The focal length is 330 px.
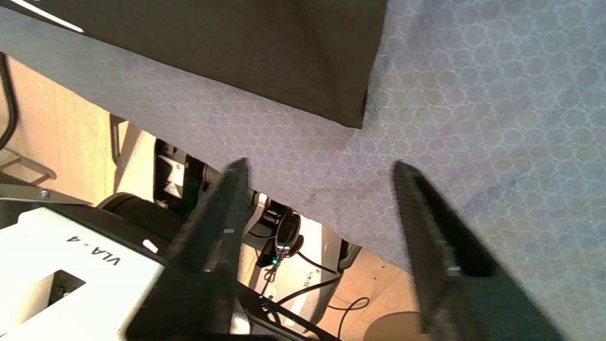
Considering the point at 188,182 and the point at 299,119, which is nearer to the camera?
the point at 299,119

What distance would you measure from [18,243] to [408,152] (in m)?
0.361

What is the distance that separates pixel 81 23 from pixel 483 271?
0.692 ft

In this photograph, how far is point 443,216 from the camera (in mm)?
89

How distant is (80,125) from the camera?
1095mm

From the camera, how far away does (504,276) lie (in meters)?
0.073

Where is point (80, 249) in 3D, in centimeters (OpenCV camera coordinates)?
(-22.6, 8.0, 33.0)

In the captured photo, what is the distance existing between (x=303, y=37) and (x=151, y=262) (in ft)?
1.014

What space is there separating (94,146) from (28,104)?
288 mm

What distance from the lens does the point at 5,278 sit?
0.276 m

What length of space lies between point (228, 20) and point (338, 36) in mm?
52

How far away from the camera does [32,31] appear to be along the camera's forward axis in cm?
19.7

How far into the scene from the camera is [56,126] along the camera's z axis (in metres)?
1.116

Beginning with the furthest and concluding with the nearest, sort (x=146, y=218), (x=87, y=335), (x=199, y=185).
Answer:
(x=199, y=185) > (x=146, y=218) > (x=87, y=335)

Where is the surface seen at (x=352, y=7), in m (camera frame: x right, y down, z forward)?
(0.019, -0.064, 0.130)

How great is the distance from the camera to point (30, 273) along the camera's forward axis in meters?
0.290

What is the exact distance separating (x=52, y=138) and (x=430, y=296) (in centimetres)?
139.3

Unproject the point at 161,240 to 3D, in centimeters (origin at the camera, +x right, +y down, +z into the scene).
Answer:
(-16.8, 8.3, 38.8)

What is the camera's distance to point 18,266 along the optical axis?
0.290 metres

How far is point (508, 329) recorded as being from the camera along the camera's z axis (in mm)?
62

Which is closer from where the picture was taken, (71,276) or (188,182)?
(71,276)

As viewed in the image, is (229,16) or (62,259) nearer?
(229,16)

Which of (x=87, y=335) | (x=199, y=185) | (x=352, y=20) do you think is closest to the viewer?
(x=352, y=20)
